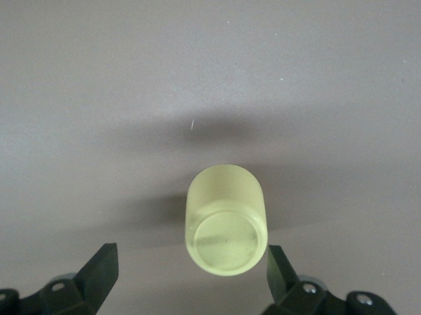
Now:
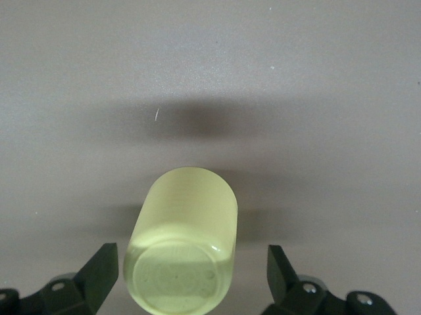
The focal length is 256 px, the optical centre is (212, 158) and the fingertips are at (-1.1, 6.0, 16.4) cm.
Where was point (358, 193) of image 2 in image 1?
[363, 175]
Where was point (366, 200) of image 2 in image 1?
[370, 180]
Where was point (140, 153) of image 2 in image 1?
[178, 156]
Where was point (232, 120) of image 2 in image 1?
[253, 124]
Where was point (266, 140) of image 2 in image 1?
[282, 138]
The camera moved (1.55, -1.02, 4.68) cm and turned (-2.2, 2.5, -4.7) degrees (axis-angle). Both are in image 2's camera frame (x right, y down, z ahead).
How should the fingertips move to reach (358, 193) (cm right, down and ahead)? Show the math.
In image 1: (363, 175)
Lens distortion: small
Without the rotation = (363, 175) rotated by (2.2, -2.5, 4.7) degrees = (347, 176)
Shift in y = 176 - 193 = -17 px
Pixels from centre = 176 - 158 = 18 px
Depth = (focal length · move down - pixels from centre · move ahead) / shift = (256 · (-1.02) - 18 · 4.68) / (-17) = (-261.12 - 84.24) / (-17) = -345.36 / (-17) = 20.3 cm
Right of the camera ≈ 11.8 cm
Down from the camera ≈ 2.9 cm
From the fingertips = (right, down, depth) - fingertips = (11.8, 2.9, 20.3) - (-1.1, 6.0, 16.4) = (12.9, -3.1, 3.9) cm
Would the fingertips close on that exact spot? no
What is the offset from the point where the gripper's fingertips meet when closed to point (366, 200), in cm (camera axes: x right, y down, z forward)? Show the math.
In image 1: (370, 180)
Lens distortion: small
Without the rotation = (370, 180) rotated by (2.2, -2.5, 4.7) degrees = (353, 182)
Shift in y = 182 - 200 = -18 px
Pixels from centre = 182 - 158 = 24 px
Depth = (focal length · move down - pixels from centre · move ahead) / shift = (256 · (-1.02) - 24 · 4.68) / (-18) = (-261.12 - 112.32) / (-18) = -373.44 / (-18) = 20.7 cm
Right of the camera = (x - centre x) · depth / focal length = (366 - 212) · 20.7 / 256 = 12.5 cm
Down from the camera = (y - centre y) · depth / focal length = (200 - 158) · 20.7 / 256 = 3.4 cm
From the fingertips = (right, down, depth) - fingertips = (12.5, 3.4, 20.7) - (-1.1, 6.0, 16.4) = (13.6, -2.6, 4.3) cm
Would the fingertips close on that exact spot? no
